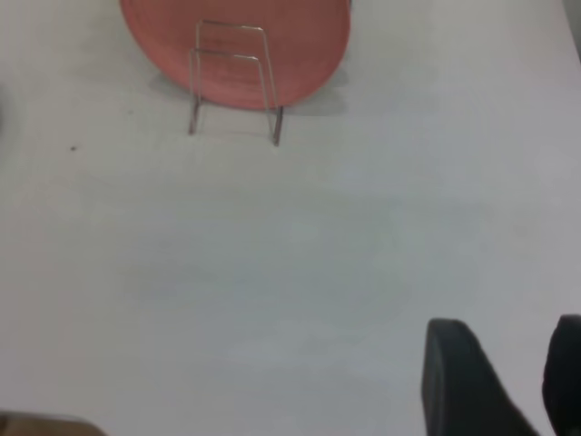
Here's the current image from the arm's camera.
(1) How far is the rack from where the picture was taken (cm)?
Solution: 53.7 cm
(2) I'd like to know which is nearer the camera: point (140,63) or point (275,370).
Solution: point (275,370)
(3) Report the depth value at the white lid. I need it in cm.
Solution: I can't tell, because I don't see any white lid.
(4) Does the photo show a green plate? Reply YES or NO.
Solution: NO
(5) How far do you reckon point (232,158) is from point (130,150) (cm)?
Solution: 9.7 cm
